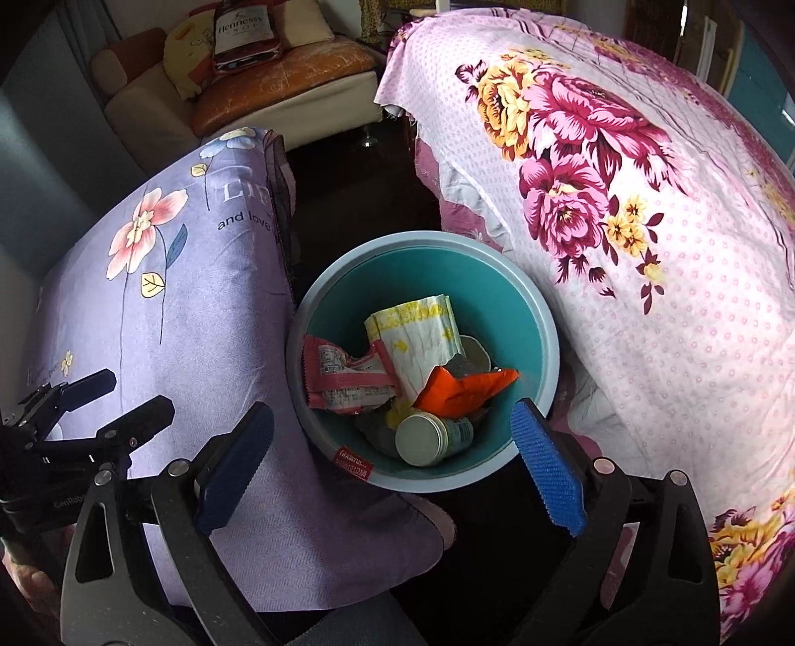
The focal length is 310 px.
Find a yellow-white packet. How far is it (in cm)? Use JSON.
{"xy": [418, 333], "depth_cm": 32.3}
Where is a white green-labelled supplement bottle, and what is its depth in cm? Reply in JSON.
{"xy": [435, 439], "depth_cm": 27.0}
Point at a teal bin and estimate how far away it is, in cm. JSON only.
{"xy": [423, 238], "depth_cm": 29.7}
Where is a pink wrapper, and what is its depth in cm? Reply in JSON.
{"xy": [343, 378], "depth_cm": 26.0}
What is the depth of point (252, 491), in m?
0.161
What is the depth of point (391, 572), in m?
0.177
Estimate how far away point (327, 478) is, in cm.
21.6
